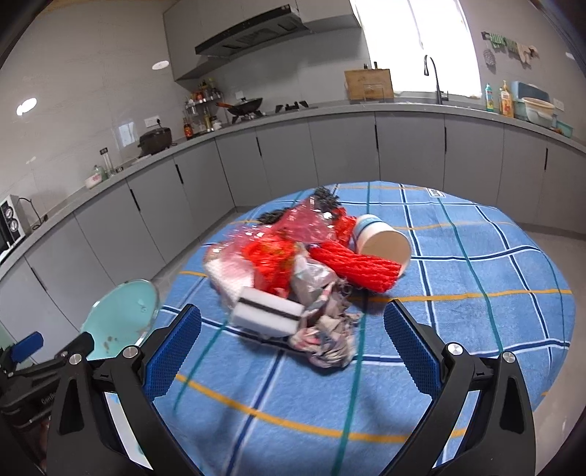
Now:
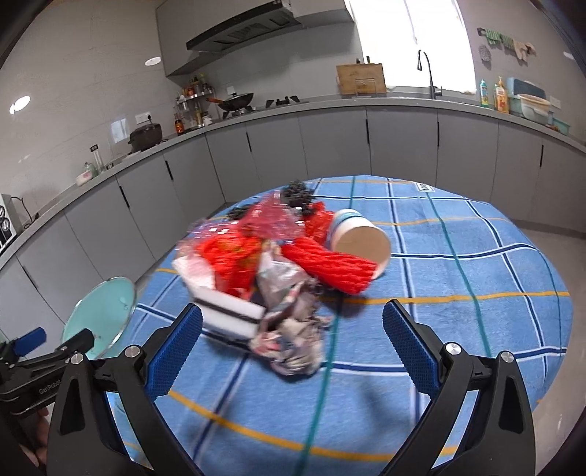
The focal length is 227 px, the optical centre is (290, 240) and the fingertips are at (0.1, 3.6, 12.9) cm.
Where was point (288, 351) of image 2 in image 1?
[326, 345]
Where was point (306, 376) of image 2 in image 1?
[341, 368]
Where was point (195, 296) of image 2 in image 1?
[239, 296]
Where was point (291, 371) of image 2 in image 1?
[329, 364]
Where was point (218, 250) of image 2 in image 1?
[261, 252]
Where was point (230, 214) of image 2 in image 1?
[261, 219]
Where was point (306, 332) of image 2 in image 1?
[339, 327]
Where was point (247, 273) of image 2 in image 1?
[285, 274]
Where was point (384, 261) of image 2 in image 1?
[405, 263]
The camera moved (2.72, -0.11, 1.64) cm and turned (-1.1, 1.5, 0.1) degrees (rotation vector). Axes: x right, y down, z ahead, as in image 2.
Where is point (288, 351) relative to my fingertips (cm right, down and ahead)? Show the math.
Same point in image 1: (326, 345)
Lens distortion: too large to triangulate
Depth by eye ~ 15.6 cm
Right of the camera ~ -0.1 cm
Down from the camera ~ 8.3 cm
From the fingertips = (right, down, depth) - fingertips = (-0.1, 8.3, 15.6) - (0.1, 3.6, 12.9) = (-0.2, 4.7, 2.7) cm
If I closed now, would that point be between the fingertips? no
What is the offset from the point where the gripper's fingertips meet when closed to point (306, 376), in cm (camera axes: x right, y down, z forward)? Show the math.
Same point in image 1: (341, 368)
Lens distortion: too large to triangulate
Depth by eye ~ 16.8 cm
Right of the camera ~ 1.4 cm
Down from the camera ~ 11.6 cm
From the fingertips = (right, down, depth) - fingertips = (1.4, 11.6, 16.8) - (0.1, 3.6, 12.9) = (1.3, 8.0, 3.9) cm
If I closed now, would that point be between the fingertips? no
